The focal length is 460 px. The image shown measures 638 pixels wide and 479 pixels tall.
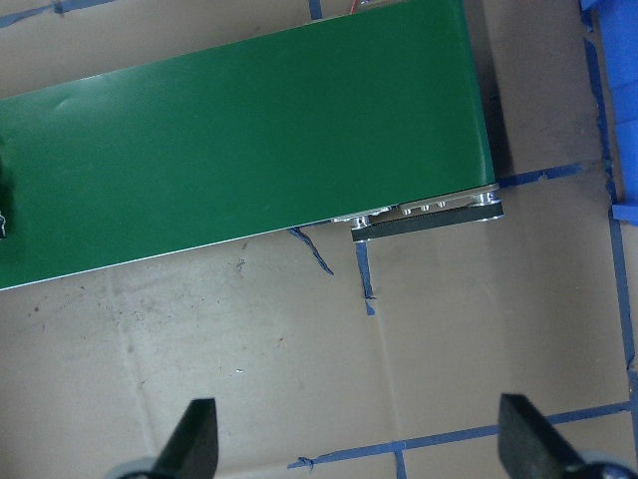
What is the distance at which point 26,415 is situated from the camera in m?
0.479

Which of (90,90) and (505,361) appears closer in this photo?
(90,90)

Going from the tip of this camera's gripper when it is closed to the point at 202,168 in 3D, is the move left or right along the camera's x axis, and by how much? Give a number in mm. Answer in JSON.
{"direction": "left", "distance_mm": 107}

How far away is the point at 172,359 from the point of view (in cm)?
46.7

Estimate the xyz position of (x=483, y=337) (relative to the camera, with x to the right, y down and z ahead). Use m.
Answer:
(0.160, 0.096, 0.455)

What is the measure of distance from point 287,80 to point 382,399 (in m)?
0.315

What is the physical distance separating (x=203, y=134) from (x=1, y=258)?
203 millimetres

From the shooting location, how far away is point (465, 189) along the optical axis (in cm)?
36.5

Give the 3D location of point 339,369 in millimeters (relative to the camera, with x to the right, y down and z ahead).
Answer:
(18, 130, 463)

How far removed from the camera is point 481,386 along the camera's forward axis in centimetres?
46.0

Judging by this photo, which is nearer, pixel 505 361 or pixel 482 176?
pixel 482 176

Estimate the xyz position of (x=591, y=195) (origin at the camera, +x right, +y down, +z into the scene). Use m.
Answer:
(0.255, -0.042, 0.436)

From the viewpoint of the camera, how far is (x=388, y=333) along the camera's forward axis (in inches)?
18.01

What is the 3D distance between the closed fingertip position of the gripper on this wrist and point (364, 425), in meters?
0.336

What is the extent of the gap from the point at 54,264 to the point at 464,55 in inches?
14.65

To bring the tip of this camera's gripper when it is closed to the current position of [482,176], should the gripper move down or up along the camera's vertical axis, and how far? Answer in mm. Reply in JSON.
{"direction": "up", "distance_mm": 107}

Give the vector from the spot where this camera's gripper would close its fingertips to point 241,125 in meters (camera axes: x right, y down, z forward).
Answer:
(-0.075, -0.149, 0.210)

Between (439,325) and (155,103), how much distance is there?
0.326 m

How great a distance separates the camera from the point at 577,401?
459 millimetres

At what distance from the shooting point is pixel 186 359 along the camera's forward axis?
0.467 metres

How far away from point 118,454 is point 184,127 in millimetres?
347

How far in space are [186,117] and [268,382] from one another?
26.6cm

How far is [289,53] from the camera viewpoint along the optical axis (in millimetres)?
363

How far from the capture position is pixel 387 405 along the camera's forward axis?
46.6 cm
